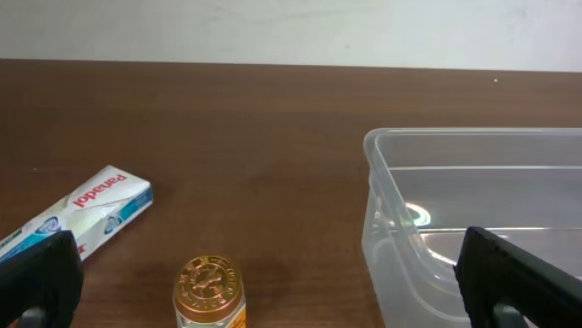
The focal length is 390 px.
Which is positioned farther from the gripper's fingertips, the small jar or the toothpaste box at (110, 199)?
toothpaste box
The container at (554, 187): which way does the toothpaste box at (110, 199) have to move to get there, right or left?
right
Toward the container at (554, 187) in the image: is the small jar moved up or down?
up
